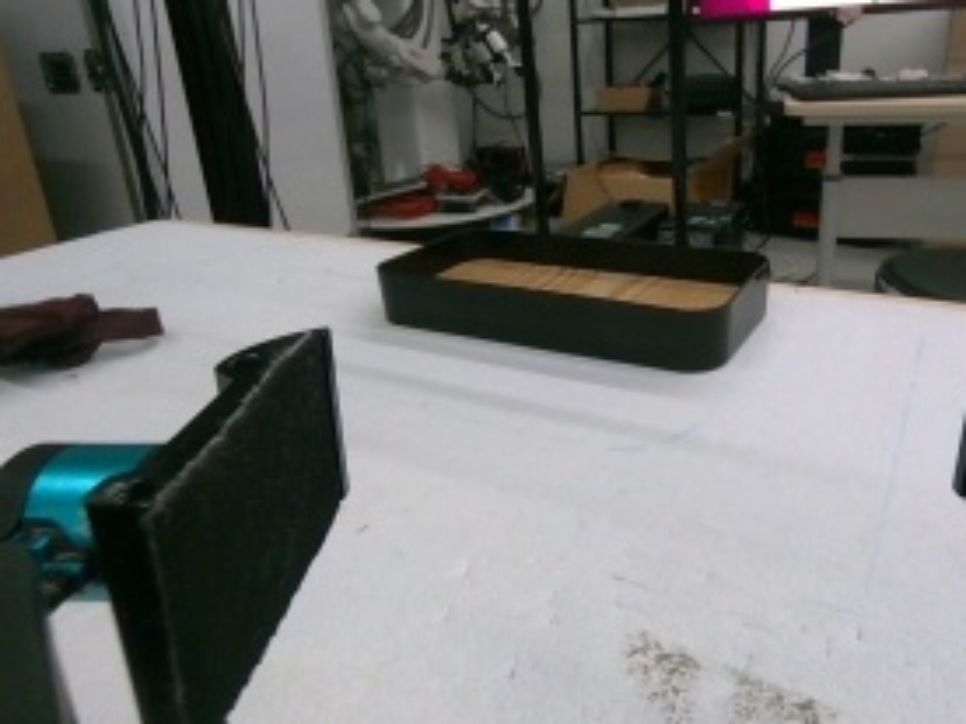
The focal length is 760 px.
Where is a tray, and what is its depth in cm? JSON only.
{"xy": [659, 316], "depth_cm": 33.7}
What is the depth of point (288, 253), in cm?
56.9
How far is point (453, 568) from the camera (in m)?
0.225
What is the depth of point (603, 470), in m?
0.270
